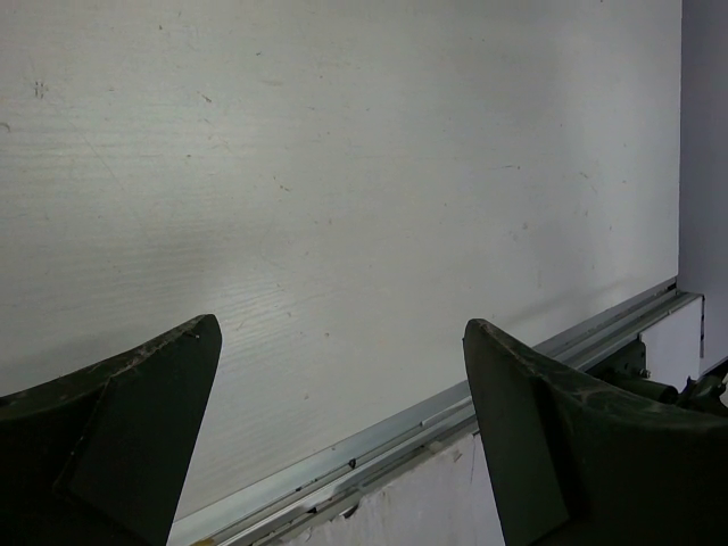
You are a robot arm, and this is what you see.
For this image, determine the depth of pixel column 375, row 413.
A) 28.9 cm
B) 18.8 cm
A
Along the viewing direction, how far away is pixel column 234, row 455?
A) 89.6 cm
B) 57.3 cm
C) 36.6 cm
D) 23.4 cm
D
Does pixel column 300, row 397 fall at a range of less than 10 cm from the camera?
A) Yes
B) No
B
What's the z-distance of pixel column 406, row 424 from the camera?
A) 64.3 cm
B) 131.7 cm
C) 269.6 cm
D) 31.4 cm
D
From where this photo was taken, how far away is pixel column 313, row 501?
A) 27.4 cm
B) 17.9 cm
A
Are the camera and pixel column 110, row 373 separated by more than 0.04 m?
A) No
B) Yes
B
